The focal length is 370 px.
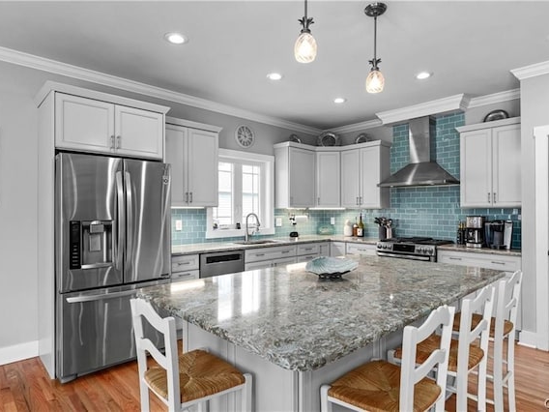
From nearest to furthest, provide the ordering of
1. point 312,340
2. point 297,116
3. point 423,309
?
point 312,340 < point 423,309 < point 297,116

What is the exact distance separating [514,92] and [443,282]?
3078 mm

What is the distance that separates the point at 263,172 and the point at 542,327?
368 centimetres

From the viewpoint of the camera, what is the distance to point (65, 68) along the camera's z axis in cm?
337

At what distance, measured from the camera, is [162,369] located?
1.67 metres

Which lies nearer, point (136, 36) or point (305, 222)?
point (136, 36)

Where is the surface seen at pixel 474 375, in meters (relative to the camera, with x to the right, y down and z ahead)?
(1.58, 1.34, 2.90)

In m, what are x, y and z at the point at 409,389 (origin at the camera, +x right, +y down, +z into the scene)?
(0.47, 0.64, 1.28)

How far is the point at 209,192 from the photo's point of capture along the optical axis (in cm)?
422

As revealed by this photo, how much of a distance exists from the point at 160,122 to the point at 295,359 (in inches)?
113

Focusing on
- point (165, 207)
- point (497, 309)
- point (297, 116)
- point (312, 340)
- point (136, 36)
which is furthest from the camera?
point (297, 116)

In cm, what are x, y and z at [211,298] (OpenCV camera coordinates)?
(-31, 46, 181)

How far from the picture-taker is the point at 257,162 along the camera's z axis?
5.31m

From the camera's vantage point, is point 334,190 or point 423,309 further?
point 334,190

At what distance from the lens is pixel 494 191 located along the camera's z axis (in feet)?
13.3

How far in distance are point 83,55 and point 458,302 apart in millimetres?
3668

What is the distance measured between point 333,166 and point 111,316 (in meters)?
3.78

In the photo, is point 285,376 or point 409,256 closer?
point 285,376

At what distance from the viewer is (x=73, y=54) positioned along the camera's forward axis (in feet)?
10.3

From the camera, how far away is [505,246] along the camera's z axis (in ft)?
13.0

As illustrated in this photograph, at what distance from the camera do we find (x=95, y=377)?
291 cm

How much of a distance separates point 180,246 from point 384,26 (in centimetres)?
299

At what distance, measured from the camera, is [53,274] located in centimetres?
286
